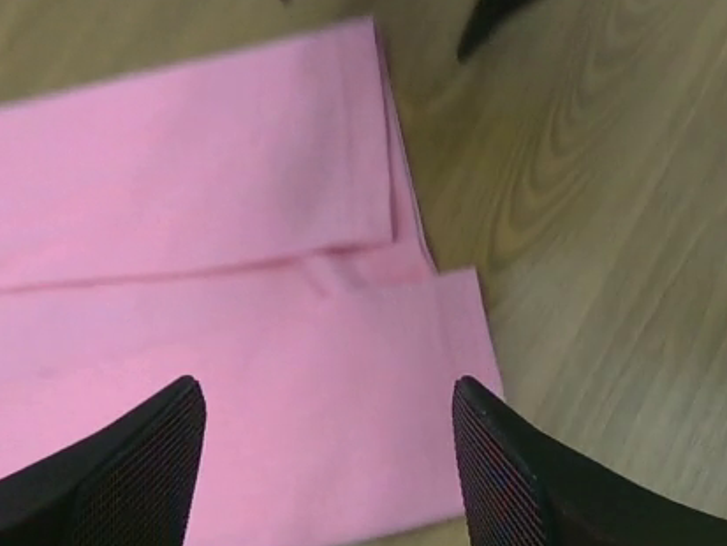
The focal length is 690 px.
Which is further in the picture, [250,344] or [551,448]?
[250,344]

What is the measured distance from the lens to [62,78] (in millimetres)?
355

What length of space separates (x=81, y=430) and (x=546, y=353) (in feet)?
0.664

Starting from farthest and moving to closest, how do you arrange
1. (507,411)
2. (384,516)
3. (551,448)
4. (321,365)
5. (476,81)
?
(476,81)
(321,365)
(384,516)
(507,411)
(551,448)

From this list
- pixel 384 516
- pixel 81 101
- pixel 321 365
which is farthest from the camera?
pixel 81 101

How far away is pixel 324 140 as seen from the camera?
0.325 m

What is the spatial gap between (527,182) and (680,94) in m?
0.079

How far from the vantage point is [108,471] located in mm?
92

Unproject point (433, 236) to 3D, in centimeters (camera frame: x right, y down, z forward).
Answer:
(3.1, -1.6, 30.5)

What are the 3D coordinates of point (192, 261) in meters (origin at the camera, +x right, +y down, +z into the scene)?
(-0.078, -0.005, 0.314)

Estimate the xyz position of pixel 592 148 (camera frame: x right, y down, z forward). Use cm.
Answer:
(10.1, -5.5, 30.8)

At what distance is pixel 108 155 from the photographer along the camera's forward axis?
337 millimetres

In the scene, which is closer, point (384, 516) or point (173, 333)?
point (384, 516)

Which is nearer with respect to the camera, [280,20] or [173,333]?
[173,333]

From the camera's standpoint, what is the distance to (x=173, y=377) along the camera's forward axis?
299 mm

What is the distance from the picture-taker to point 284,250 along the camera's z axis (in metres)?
0.310

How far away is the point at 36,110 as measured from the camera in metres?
0.350

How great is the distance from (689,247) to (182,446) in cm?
23.9

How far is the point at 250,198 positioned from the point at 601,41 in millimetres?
177

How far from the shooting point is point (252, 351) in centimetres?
29.8

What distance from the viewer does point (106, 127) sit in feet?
1.124

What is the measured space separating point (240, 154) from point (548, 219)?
145 millimetres

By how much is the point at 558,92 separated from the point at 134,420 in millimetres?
262
